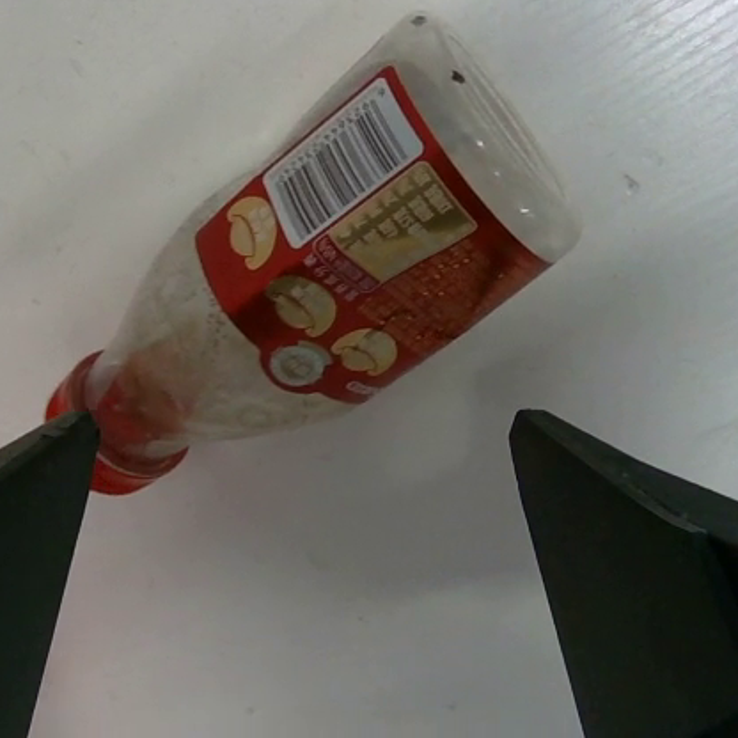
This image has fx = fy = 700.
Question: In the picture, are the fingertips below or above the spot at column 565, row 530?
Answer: above

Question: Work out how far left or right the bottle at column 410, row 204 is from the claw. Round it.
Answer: 2 centimetres to the right

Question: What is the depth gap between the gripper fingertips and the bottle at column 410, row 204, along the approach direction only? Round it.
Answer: around 2 centimetres

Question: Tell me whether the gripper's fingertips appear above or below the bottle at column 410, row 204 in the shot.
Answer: below

